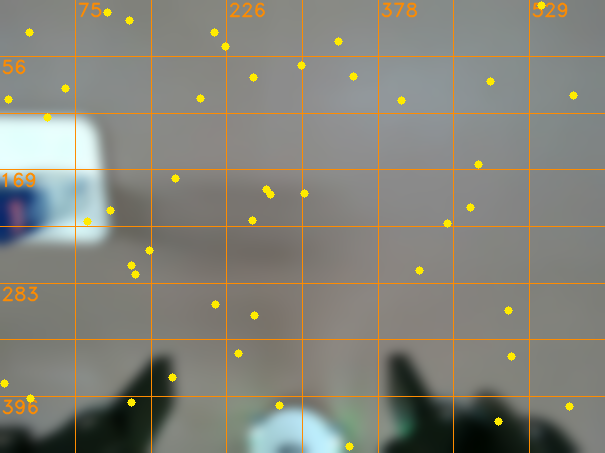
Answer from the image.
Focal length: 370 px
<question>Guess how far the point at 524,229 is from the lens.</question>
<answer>598 millimeters, roughly.</answer>
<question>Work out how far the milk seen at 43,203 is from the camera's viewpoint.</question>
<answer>About 541 millimeters from the camera.</answer>
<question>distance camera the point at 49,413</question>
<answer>Roughly 776 millimeters from the viewpoint.</answer>
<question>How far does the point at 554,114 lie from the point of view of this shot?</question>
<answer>551 millimeters from the camera.</answer>
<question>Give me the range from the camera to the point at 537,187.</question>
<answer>580 millimeters, roughly.</answer>
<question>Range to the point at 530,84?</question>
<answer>Close to 543 millimeters.</answer>
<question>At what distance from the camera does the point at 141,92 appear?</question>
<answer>I'd say 591 millimeters.</answer>
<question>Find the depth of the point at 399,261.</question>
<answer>Roughly 629 millimeters.</answer>
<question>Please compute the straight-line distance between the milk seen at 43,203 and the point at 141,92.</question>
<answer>Estimated: 229 millimeters.</answer>
